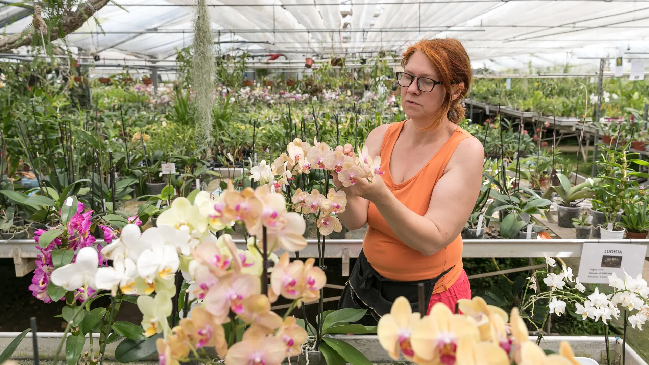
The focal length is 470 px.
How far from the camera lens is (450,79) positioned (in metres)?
1.05

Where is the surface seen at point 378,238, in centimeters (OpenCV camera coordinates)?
(13, 14, 115)

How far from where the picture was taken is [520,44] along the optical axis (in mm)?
11859

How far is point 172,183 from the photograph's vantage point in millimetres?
2398

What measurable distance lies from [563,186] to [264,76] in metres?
8.04

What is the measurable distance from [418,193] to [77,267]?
772mm

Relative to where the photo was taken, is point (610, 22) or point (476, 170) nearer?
point (476, 170)

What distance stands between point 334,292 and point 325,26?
6.31 meters

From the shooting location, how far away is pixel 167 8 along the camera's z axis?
7.95 metres

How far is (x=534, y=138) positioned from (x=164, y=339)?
464 centimetres

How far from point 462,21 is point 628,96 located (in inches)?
113

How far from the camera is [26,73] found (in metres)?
4.62

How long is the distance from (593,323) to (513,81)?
8.66 m

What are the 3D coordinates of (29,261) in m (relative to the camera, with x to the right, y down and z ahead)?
(-1.13, 0.30, 1.79)

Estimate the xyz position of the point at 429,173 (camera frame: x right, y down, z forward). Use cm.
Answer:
(24, -2, 109)

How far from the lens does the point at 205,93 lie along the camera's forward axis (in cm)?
303

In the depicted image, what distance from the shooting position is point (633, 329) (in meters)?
2.38

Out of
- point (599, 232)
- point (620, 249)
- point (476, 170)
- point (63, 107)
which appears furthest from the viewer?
point (63, 107)

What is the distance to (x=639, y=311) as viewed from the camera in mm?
973

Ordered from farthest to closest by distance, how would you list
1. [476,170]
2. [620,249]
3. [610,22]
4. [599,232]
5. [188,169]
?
[610,22] → [188,169] → [599,232] → [620,249] → [476,170]

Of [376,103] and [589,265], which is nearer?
[589,265]

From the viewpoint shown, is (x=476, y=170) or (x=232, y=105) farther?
(x=232, y=105)

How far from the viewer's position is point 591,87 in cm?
786
